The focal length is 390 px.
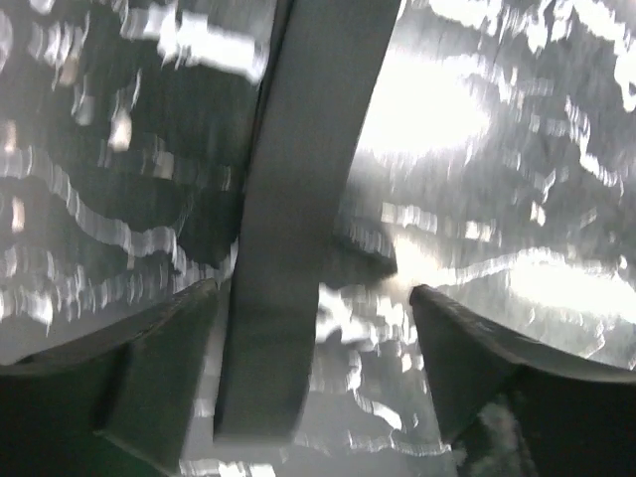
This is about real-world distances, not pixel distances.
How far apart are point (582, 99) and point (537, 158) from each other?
0.088 feet

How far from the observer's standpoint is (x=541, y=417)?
0.067 meters

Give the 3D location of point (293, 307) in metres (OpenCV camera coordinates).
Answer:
(-0.011, 0.027, 0.159)

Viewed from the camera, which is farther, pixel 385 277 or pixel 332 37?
pixel 385 277

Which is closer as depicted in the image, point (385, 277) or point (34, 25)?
point (34, 25)

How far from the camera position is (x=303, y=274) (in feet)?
0.510

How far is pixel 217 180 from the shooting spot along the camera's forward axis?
14.1 centimetres

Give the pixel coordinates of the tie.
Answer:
(298,199)

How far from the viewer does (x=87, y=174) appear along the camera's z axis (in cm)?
13.4

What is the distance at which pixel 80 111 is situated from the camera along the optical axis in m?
0.127

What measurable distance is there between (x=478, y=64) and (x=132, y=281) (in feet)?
0.502

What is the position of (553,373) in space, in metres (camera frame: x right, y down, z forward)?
(0.042, 0.024, 0.069)

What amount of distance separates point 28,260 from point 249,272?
8.1 centimetres

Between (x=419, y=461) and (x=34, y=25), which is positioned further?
(x=419, y=461)

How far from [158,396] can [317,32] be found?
0.384 ft

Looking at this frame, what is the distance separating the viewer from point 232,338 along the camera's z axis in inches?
6.26

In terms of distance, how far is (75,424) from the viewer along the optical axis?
0.064m

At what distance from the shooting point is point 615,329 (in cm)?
19.1
